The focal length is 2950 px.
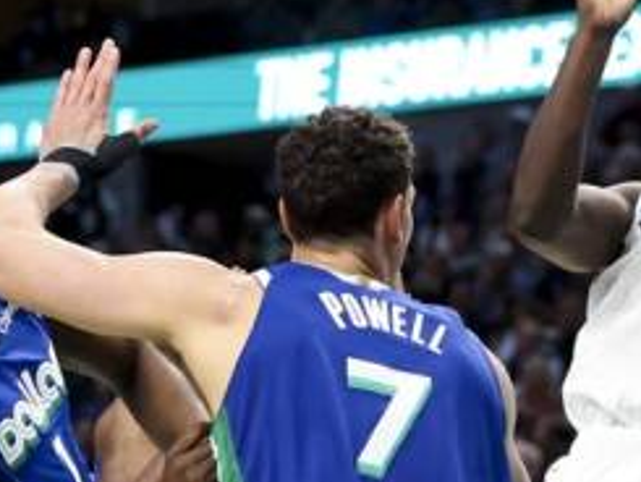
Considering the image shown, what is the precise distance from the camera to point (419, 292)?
2315 centimetres

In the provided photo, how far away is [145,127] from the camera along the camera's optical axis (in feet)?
18.1

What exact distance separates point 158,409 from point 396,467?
1.05 metres

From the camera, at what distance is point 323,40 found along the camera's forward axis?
25.1m

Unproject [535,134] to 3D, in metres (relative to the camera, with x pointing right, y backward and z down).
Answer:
(0.44, -6.08, -0.22)

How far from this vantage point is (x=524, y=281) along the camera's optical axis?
22.6 metres

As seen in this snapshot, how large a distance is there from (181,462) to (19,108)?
72.3 ft

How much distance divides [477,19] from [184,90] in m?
2.95

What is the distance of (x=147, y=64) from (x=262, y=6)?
118 centimetres

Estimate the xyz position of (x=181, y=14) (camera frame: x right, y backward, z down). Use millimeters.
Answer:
(-1258, -27148, -2059)

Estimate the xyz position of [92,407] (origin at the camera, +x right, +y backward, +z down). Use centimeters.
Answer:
(-167, -2177, 122)

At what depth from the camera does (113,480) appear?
6640 millimetres

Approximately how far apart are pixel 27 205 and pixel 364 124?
0.60 metres

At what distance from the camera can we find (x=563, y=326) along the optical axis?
70.6ft

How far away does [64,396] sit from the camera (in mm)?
5447

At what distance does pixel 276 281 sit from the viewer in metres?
4.94

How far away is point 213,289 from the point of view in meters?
4.92

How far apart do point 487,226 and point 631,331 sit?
18.1 metres
